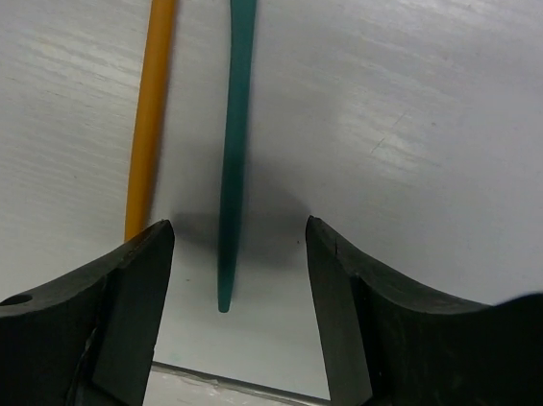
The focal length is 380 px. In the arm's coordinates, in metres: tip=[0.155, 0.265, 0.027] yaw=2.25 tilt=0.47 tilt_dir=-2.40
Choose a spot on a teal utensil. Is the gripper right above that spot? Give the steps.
Teal utensil: pixel (238, 89)
Where the gripper would land: (240, 222)
Gap right in the image ≈ 0.001 m
Gap up in the image ≈ 0.053 m
Image right, in the arm's axes = (cos(yaw), sin(yaw)) = (cos(2.25), sin(2.25)) = (-0.628, 0.778)
Image up, in the arm's axes = (-sin(yaw), cos(yaw)) = (-0.778, -0.628)
Move = gap right · image right + gap up · image up = 0.001 · (-0.628, 0.778) + 0.053 · (-0.778, -0.628) = (-0.042, -0.033) m
Goal = tip + move = (0.155, 0.265) + (-0.042, -0.033) = (0.113, 0.232) m
Length of the move = √((-0.042)² + (-0.033)²) = 0.053 m
Lined up (within 0.02 m)? 0.053 ≥ 0.02, so no
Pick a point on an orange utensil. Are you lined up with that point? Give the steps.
Orange utensil: pixel (156, 89)
Where the gripper would land: (240, 222)
Gap right in the image ≈ -0.027 m
Gap up in the image ≈ 0.054 m
Image right, in the arm's axes = (cos(yaw), sin(yaw)) = (cos(2.25), sin(2.25)) = (-0.628, 0.778)
Image up, in the arm's axes = (-sin(yaw), cos(yaw)) = (-0.778, -0.628)
Move = gap right · image right + gap up · image up = -0.027 · (-0.628, 0.778) + 0.054 · (-0.778, -0.628) = (-0.025, -0.055) m
Goal = tip + move = (0.155, 0.265) + (-0.025, -0.055) = (0.130, 0.210) m
Length of the move = √((-0.025)² + (-0.055)²) = 0.060 m
Lined up (within 0.02 m)? 0.060 ≥ 0.02, so no
